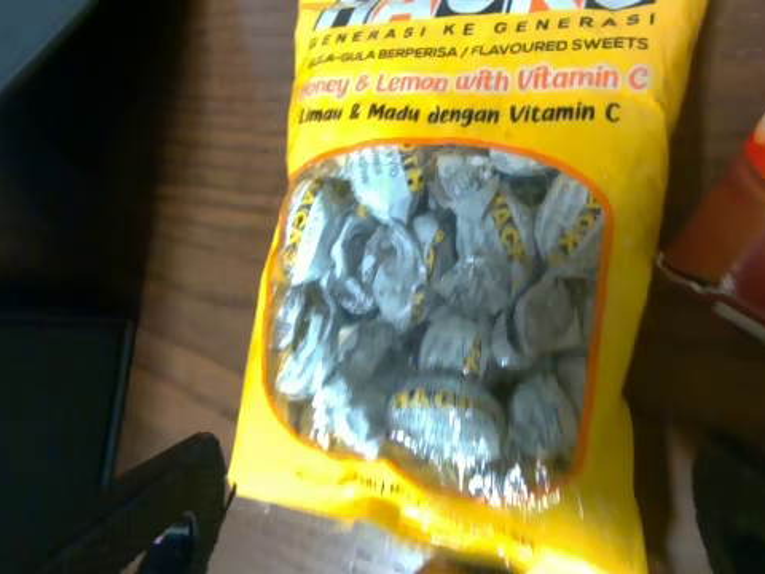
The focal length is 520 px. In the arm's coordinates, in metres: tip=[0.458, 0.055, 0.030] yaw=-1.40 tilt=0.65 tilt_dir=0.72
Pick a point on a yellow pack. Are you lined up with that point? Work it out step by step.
Yellow pack: pixel (485, 109)
Spot straight below the gripper: (465, 465)
Error right in the image ≈ 0.004 m
Error up in the image ≈ 0.074 m
Image right, in the arm's axes = (cos(yaw), sin(yaw)) = (cos(-1.40), sin(-1.40)) = (0.170, -0.985)
Image up, in the arm's axes = (-sin(yaw), cos(yaw)) = (0.985, 0.170)
Move = error right × image right + error up × image up = 0.004 × (0.170, -0.985) + 0.074 × (0.985, 0.170) = (0.074, 0.009) m
Goal = tip + move = (0.458, 0.055) + (0.074, 0.009) = (0.532, 0.064) m
Length of the move = √(0.074² + 0.009²) = 0.075 m
Lined up (within 0.02 m)? 0.075 ≥ 0.02, so no
